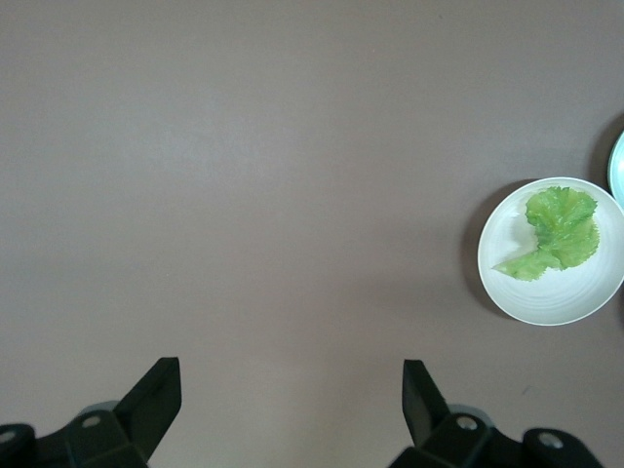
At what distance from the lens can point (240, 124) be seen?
22.67 inches

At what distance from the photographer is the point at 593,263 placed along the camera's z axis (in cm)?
57.2

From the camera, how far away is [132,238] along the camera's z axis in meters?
0.607

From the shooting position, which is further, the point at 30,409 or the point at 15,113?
the point at 30,409

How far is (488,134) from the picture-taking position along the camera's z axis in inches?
22.33

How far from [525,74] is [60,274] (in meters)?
0.793

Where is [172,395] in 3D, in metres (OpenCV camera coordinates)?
(-0.055, 0.061, 0.145)

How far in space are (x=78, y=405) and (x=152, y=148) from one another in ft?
1.519

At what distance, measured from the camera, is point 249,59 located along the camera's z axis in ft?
1.843

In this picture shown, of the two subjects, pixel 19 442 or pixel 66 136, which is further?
pixel 66 136

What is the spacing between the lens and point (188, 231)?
0.602 metres

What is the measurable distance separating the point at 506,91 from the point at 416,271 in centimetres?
30.1

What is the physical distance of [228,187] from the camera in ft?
1.936

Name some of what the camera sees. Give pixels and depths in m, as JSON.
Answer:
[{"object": "lettuce", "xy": [558, 233], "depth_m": 0.559}]

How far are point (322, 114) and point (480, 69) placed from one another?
0.242 meters

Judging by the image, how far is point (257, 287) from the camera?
612 mm

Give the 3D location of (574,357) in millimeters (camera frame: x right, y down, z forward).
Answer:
(426, 195, 613)

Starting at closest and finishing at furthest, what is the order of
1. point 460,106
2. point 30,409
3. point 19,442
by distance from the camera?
point 19,442
point 460,106
point 30,409
